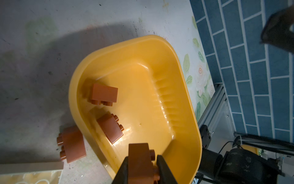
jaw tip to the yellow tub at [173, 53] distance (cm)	13.3
